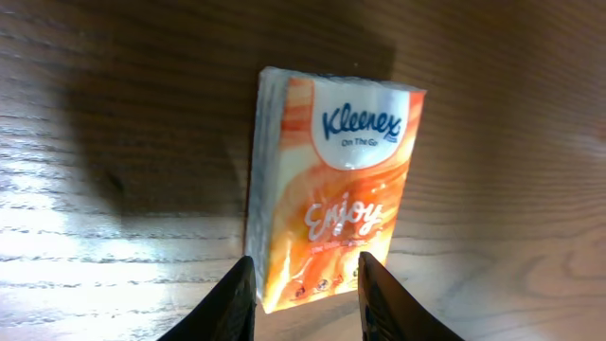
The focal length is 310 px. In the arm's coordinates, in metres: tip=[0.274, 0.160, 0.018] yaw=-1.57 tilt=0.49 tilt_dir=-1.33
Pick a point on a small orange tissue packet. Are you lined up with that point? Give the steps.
Small orange tissue packet: pixel (337, 122)
Going straight down, the gripper lands at: (290, 269)
Offset right in the image ≈ 0.014 m
Offset up in the image ≈ 0.048 m
Image right, in the arm's axes = (cos(yaw), sin(yaw)) = (cos(-1.57), sin(-1.57)) = (0.001, -1.000)
Image up, in the arm's axes = (-sin(yaw), cos(yaw)) = (1.000, 0.001)
Move = offset right · image right + offset up · image up = 0.014 · (0.001, -1.000) + 0.048 · (1.000, 0.001) = (0.048, -0.014) m
Target = tip + move = (0.274, 0.160) + (0.048, -0.014) = (0.322, 0.146) m
Length of the move = √(0.048² + (-0.014)²) = 0.050 m
Lined up (within 0.02 m)? 0.050 ≥ 0.02, so no
